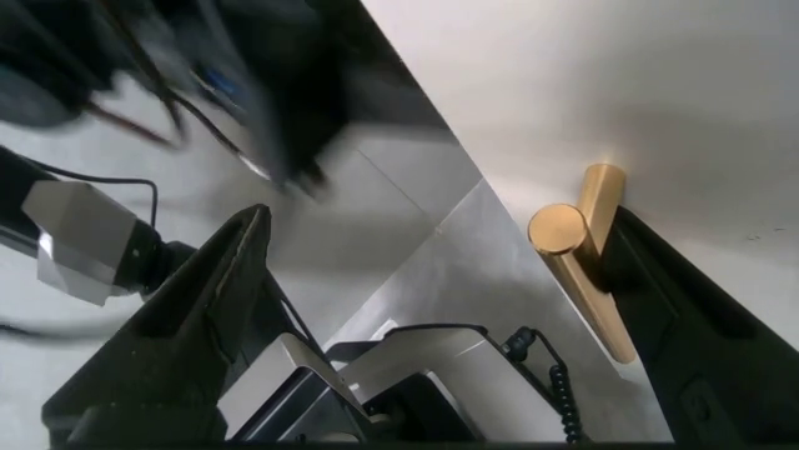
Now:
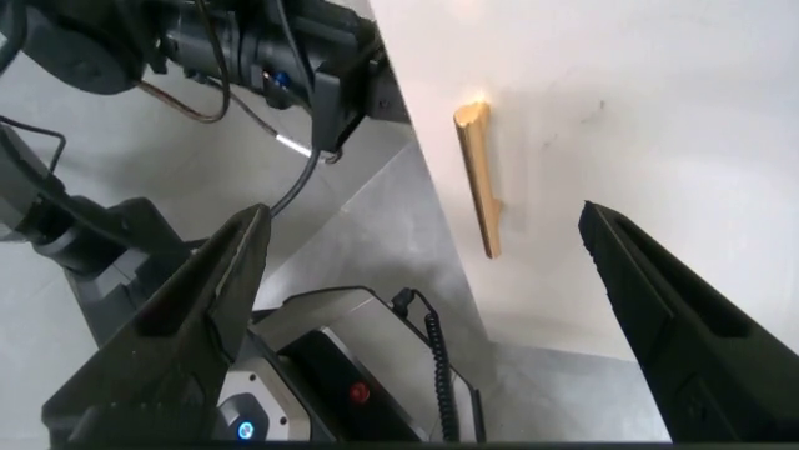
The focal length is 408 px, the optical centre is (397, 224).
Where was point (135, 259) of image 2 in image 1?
hidden
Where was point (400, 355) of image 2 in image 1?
[518, 414]
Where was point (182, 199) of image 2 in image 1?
[280, 225]
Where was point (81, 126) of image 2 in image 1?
[177, 167]
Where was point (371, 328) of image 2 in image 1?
[482, 376]
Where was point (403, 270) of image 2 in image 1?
[518, 290]
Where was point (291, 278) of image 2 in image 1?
[395, 292]
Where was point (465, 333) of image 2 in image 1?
[598, 371]
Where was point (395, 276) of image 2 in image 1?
[508, 297]
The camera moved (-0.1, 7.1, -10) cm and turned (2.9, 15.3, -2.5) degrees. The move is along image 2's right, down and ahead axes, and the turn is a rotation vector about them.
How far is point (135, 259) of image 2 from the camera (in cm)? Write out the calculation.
Match in image 1: hidden, so can't triangulate
Depth by eye: about 50.5 cm
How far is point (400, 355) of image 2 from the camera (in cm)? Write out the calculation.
Match in image 1: (518, 414)
Lens distortion: small
With the camera's turn undone = (518, 414) rotated by (-2.9, -15.3, 2.5) degrees = (399, 434)
Shift in y = 434 - 355 = 79 px
Pixels from centre = 434 - 224 = 210 px
Depth = (focal length * move down - pixels from centre * move ahead) / shift = (408 * 7.1 - 210 * (-10)) / 79 = (2896.8 - (-2100)) / 79 = 4996.8 / 79 = 63.3 cm
